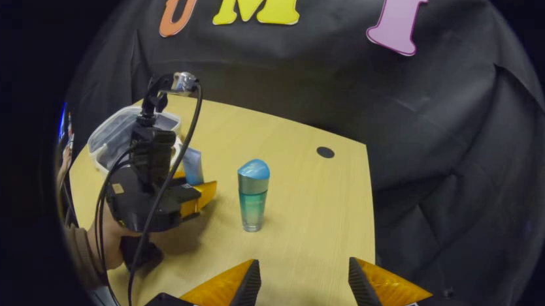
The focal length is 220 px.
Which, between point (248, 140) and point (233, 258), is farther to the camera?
point (248, 140)

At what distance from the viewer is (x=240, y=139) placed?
0.635 m

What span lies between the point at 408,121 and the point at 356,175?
12.53 inches

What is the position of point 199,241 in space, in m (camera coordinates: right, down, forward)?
(-0.130, 0.163, 0.323)

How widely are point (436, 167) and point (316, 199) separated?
0.595 m

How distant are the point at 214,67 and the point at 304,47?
35.4cm

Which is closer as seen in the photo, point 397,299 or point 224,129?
point 397,299

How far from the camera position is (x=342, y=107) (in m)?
0.699

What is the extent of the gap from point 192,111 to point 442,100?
0.898 m

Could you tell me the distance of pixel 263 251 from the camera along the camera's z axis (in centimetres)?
33.4

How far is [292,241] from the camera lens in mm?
364

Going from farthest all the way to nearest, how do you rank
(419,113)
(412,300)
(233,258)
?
(419,113) > (233,258) > (412,300)

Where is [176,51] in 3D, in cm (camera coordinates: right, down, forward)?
(-41.8, -50.5, 75.2)

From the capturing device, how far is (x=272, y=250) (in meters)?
0.338

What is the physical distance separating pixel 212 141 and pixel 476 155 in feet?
3.026

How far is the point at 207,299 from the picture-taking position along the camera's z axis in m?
0.081

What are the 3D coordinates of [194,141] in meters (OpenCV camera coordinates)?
(-0.223, -0.046, 0.590)

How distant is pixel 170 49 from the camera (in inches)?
29.33

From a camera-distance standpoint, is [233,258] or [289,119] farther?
[289,119]

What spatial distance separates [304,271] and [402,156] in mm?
645

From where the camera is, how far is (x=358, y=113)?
27.20 inches

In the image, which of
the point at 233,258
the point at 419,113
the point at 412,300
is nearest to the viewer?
the point at 412,300

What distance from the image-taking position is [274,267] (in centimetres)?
30.8
